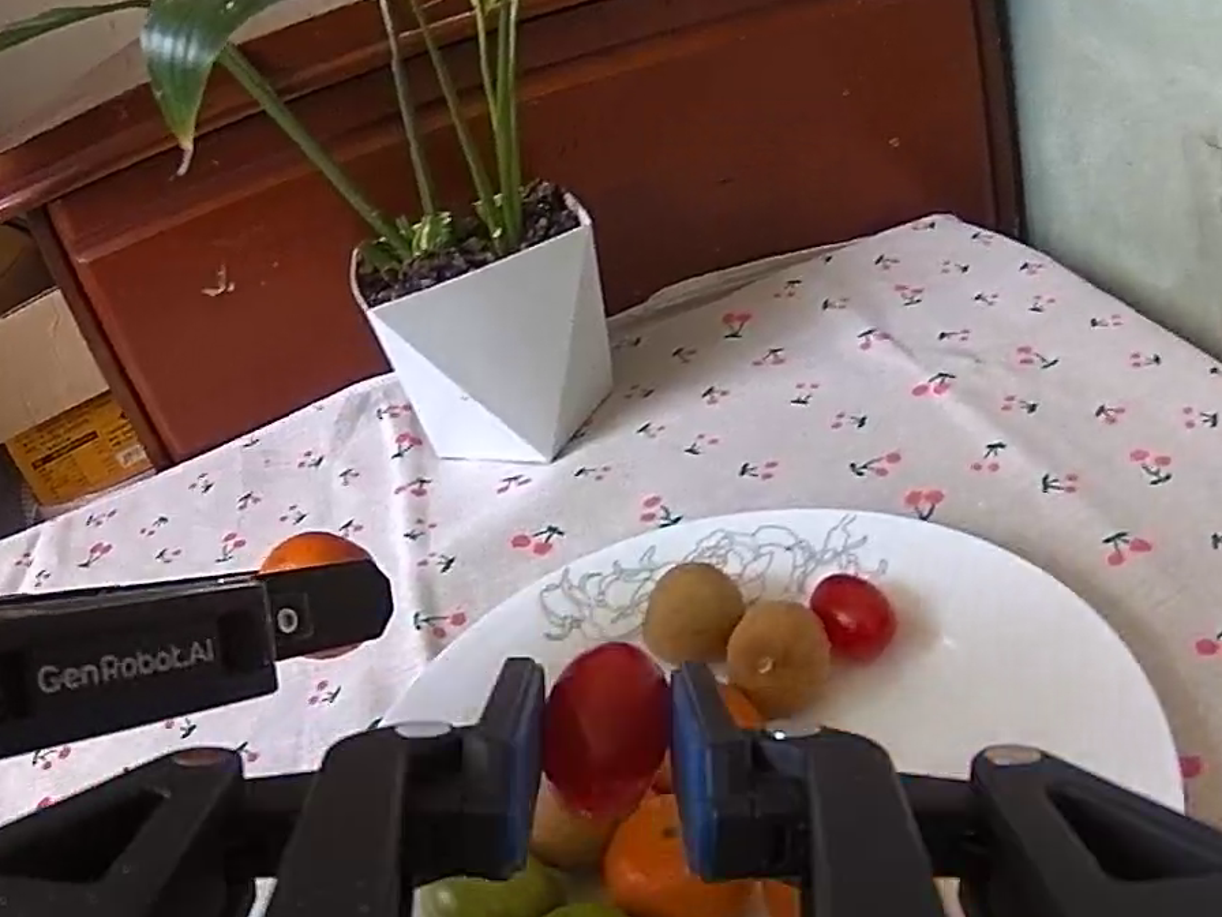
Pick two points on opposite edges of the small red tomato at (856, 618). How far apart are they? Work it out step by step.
True size ≈ 2.4 cm
Opposite edges: (835, 574), (876, 657)
Size in pixels = √((876 − 835)² + (657 − 574)²) = 93 px
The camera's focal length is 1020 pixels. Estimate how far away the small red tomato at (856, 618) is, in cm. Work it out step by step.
Depth = focal length × true size ÷ size in pixels = 1020 × 2.4 ÷ 93 = 26.3 cm
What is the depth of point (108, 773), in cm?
29.9
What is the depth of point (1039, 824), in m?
0.07
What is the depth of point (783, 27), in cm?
41.6
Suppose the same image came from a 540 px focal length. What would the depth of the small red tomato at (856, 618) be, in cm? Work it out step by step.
Depth = focal length × true size ÷ size in pixels = 540 × 2.4 ÷ 93 = 13.9 cm
